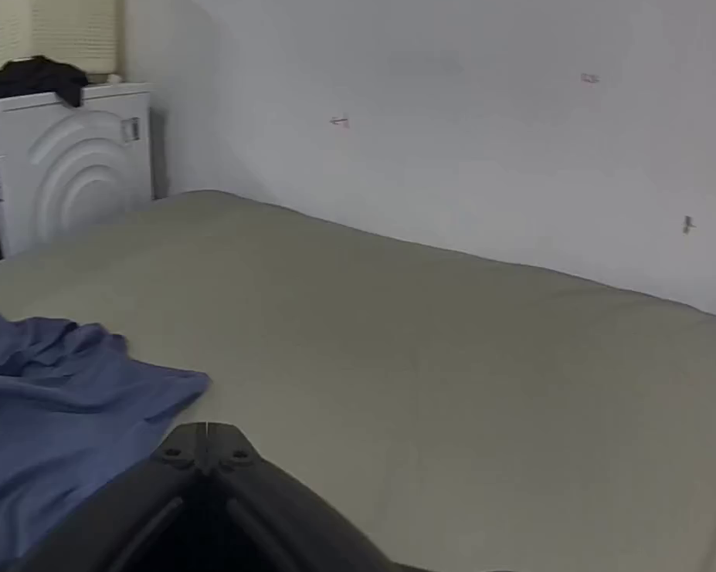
Check whether the point at (351, 152) lies at a greater depth than the point at (512, 499). Answer yes or no. Answer: yes
checking depth order, the point at (50, 33) or the point at (139, 1) nearer the camera? Answer: point at (50, 33)
Tell me the distance from the viewpoint to the point at (526, 373). Use centimeters. Leave out the unit. Answer: 64.9
